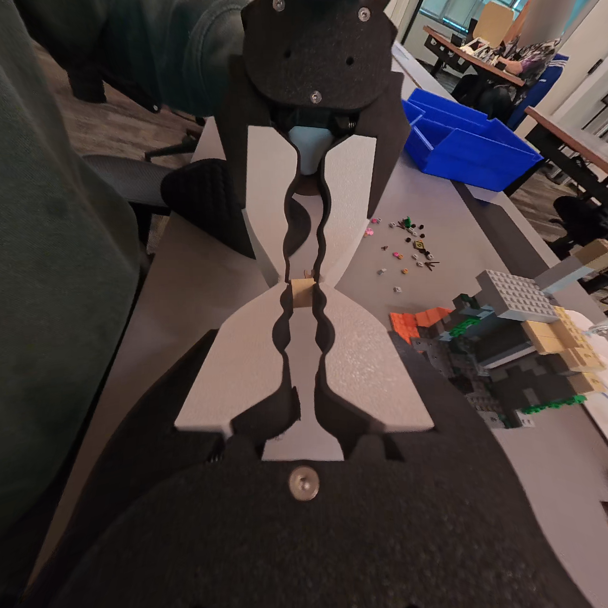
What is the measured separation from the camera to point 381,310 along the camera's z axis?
0.315m

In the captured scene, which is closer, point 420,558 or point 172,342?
point 420,558

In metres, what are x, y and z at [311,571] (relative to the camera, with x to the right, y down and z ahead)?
(0.001, 0.041, 0.039)

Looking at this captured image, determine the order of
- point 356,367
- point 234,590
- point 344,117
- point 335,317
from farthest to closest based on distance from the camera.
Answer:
point 344,117
point 335,317
point 356,367
point 234,590

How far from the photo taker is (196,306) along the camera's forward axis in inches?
9.63

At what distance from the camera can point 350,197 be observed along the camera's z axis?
0.448 ft

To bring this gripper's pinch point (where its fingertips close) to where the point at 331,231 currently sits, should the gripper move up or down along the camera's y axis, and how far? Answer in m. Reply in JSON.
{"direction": "up", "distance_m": 0.031}

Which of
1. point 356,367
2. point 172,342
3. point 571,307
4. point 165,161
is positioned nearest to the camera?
point 356,367

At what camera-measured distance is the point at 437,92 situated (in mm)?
906

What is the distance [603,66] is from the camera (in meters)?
3.328

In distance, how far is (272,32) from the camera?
0.390ft

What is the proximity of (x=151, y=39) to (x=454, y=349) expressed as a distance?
1.382 feet

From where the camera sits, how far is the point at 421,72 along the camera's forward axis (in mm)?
1048

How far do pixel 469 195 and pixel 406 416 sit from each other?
28.39 inches

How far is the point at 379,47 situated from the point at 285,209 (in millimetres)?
88

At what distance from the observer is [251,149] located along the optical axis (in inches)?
5.14

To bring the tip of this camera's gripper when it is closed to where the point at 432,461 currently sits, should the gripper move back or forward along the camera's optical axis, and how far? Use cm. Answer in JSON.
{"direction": "back", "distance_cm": 8.8}

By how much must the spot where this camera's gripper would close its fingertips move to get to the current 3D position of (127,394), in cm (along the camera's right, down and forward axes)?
(-13.1, 7.6, 4.5)

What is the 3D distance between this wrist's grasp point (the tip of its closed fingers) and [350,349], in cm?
6.5

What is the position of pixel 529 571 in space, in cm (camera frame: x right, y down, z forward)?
(3.5, 4.1, 4.0)

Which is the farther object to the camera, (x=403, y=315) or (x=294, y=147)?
(x=403, y=315)

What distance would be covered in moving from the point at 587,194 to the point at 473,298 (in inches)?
100.74

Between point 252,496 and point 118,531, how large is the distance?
0.022 m

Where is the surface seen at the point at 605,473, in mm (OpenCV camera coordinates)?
(328, 184, 277)

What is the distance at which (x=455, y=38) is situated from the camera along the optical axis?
2.574 m

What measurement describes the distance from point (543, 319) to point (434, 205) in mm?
361

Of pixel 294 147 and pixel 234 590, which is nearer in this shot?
pixel 234 590
